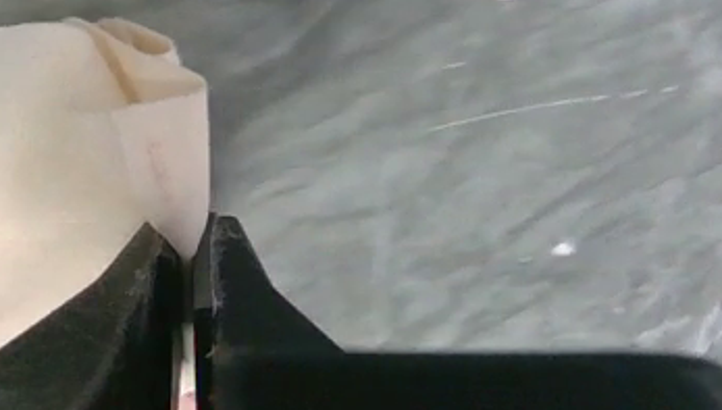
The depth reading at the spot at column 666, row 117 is 18.7 centimeters.
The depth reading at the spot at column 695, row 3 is 17.1 centimeters.
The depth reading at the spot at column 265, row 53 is 15.4 centimeters.
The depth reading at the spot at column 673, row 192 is 20.0 centimeters.
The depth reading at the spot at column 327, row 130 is 16.8 centimeters.
